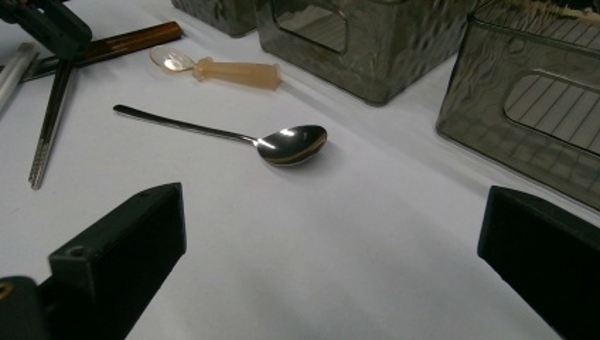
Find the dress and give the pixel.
I can't spot any dress.
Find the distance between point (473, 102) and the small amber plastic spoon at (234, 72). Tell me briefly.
About 7.2 inches apart.
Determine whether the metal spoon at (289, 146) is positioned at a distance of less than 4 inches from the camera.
Nope
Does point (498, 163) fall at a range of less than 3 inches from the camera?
Nope
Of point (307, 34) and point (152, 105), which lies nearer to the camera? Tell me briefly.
Point (152, 105).
